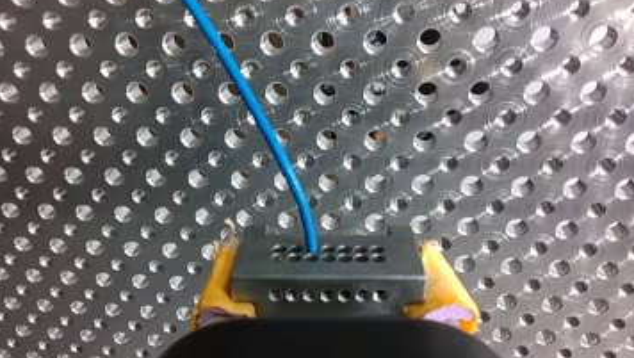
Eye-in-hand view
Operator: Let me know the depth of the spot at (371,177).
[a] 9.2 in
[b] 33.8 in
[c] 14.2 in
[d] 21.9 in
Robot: [a]
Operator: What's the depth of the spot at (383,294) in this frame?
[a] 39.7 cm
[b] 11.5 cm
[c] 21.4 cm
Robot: [b]
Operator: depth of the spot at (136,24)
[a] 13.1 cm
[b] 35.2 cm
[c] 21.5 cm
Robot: [c]
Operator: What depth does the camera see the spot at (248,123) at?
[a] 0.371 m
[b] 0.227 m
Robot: [b]
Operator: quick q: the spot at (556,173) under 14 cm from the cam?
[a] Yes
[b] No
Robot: [b]
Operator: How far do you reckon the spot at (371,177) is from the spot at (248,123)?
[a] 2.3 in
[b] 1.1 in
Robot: [a]
